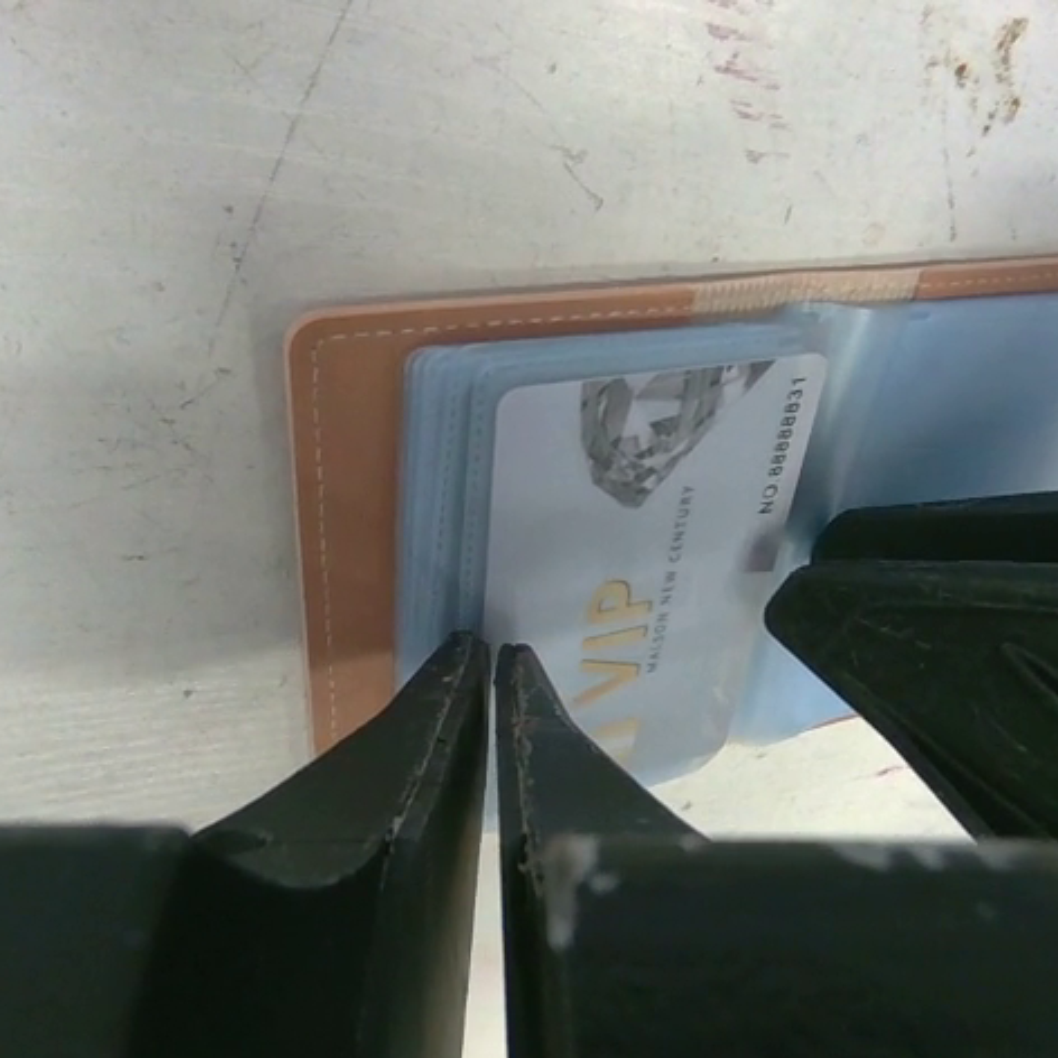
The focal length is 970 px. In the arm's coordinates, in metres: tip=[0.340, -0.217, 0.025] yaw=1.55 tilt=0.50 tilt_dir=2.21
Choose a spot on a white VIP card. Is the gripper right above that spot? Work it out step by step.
White VIP card: pixel (651, 460)
Where the gripper would land: (455, 601)
Error right in the picture ≈ 0.027 m
Error up in the picture ≈ 0.028 m
Picture right, in the arm's axes = (cos(yaw), sin(yaw)) = (cos(1.55), sin(1.55)) = (0.021, 1.000)
Picture up, in the arm's axes = (-sin(yaw), cos(yaw)) = (-1.000, 0.021)
Move = error right × picture right + error up × picture up = 0.027 × (0.021, 1.000) + 0.028 × (-1.000, 0.021) = (-0.027, 0.028) m
New position = tip + move = (0.340, -0.217) + (-0.027, 0.028) = (0.313, -0.189) m
Distance to move = √((-0.027)² + 0.028²) = 0.039 m
Lined up (within 0.02 m)? 0.039 ≥ 0.02, so no
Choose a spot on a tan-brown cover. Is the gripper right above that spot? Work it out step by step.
Tan-brown cover: pixel (353, 341)
Where the gripper would land: (455, 601)
Error right in the picture ≈ -0.013 m
Error up in the picture ≈ 0.049 m
Picture right, in the arm's axes = (cos(yaw), sin(yaw)) = (cos(1.55), sin(1.55)) = (0.021, 1.000)
Picture up, in the arm's axes = (-sin(yaw), cos(yaw)) = (-1.000, 0.021)
Move = error right × picture right + error up × picture up = -0.013 × (0.021, 1.000) + 0.049 × (-1.000, 0.021) = (-0.049, -0.012) m
New position = tip + move = (0.340, -0.217) + (-0.049, -0.012) = (0.291, -0.229) m
Distance to move = √((-0.049)² + (-0.012)²) = 0.050 m
Lined up (within 0.02 m)? 0.050 ≥ 0.02, so no
